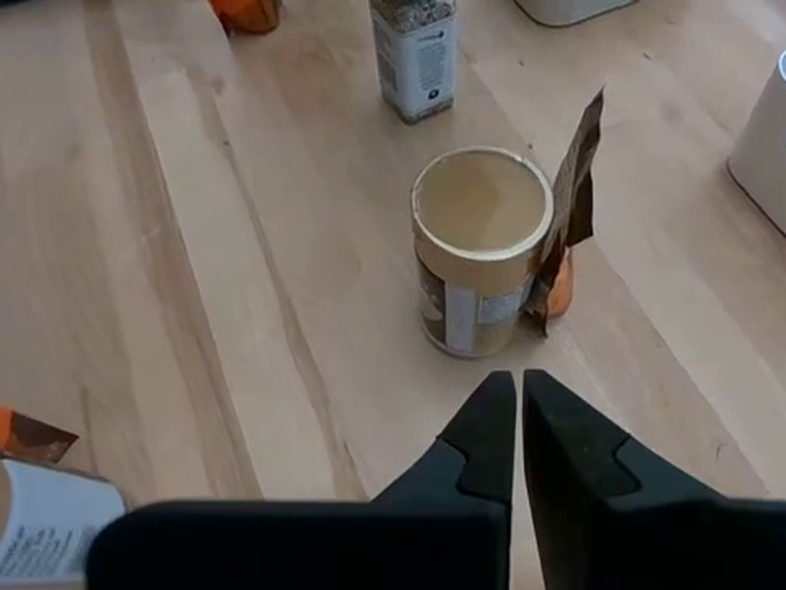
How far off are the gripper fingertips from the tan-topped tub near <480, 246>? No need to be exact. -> 11 cm
